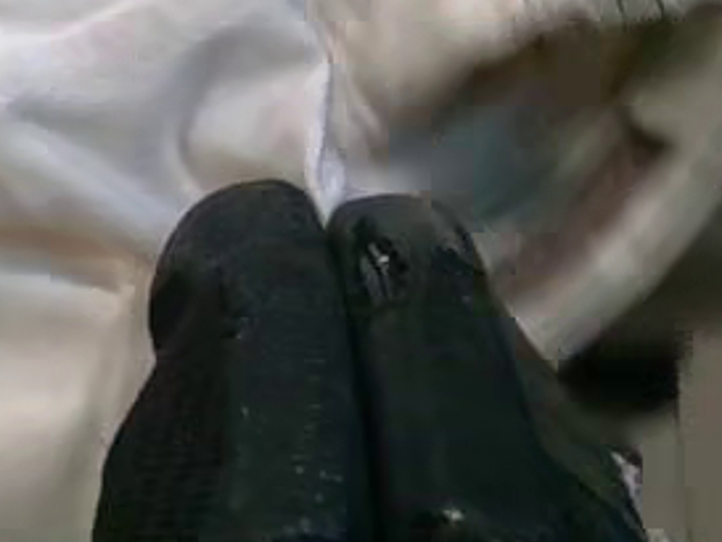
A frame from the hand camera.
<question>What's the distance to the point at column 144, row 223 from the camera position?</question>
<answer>10.3 cm</answer>
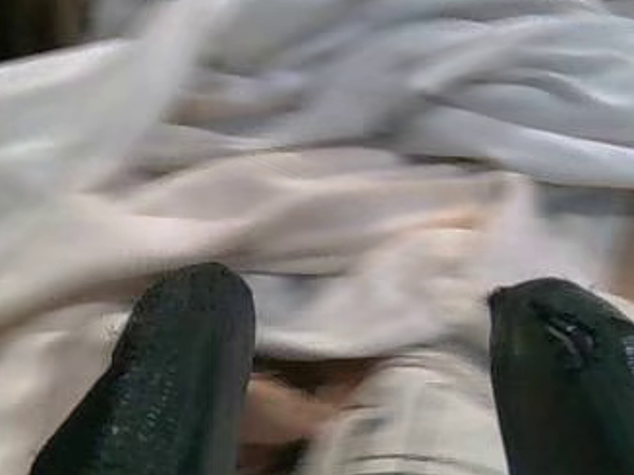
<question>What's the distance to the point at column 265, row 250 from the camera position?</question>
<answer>25.4 cm</answer>
